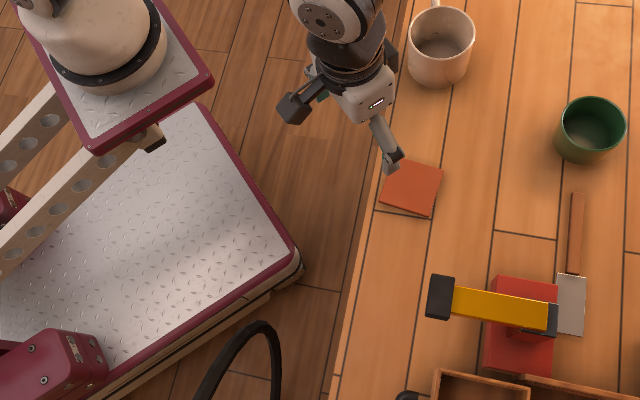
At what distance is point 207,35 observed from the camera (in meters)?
1.758

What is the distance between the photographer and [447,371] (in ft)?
1.882

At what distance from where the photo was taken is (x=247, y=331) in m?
0.939

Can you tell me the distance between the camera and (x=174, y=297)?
1.216 meters

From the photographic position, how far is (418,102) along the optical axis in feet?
2.519

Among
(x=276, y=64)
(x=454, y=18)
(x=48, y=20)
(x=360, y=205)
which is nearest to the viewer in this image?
(x=48, y=20)

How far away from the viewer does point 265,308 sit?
55.99 inches

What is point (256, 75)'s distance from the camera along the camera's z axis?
1.679 m

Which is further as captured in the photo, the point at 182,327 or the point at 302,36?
the point at 302,36

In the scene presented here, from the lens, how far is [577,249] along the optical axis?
66.0 centimetres

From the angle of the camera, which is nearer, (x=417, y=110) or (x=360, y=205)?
(x=417, y=110)

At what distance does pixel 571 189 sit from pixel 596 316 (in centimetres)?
16.6

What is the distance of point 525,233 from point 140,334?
2.926 ft

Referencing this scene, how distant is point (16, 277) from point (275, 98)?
86.8 cm

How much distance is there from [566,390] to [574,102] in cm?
36.0

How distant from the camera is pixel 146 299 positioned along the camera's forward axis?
4.014 ft

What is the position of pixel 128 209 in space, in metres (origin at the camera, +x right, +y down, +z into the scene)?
(-0.479, 0.024, 1.308)

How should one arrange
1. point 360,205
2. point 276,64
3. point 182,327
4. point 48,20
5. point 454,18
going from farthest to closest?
point 276,64 → point 360,205 → point 182,327 → point 454,18 → point 48,20

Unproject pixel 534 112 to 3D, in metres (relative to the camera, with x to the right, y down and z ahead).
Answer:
(0.303, -0.124, 0.739)

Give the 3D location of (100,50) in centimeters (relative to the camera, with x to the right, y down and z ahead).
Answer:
(-28.9, -19.7, 68.7)

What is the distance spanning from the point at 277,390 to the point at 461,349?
28.86 inches

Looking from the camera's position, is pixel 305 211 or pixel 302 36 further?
pixel 302 36

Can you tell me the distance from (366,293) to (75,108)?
19.68 inches
